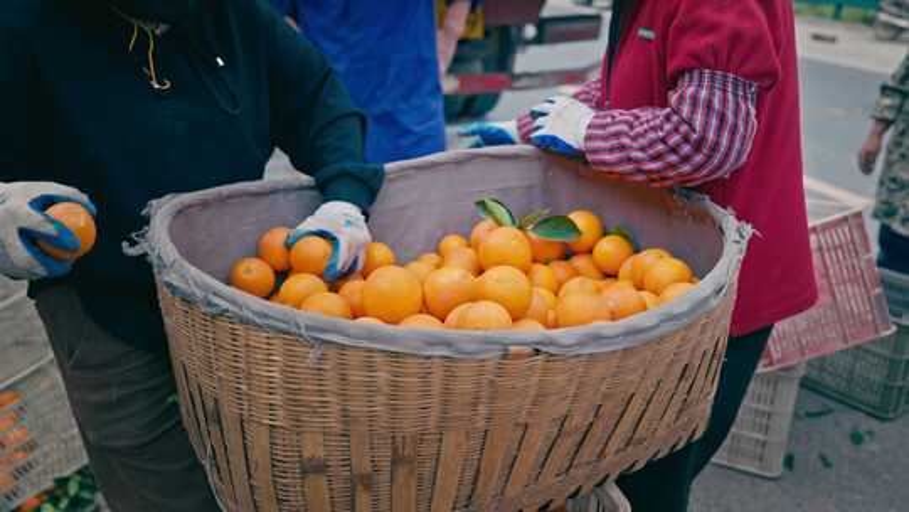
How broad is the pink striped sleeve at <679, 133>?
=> Looks like 0.14 metres.
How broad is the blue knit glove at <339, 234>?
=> Looks like 0.11 metres.
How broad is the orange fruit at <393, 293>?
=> Looks like 0.08 metres.
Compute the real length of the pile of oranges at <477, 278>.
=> I make the pile of oranges at <477, 278> about 0.68 metres.
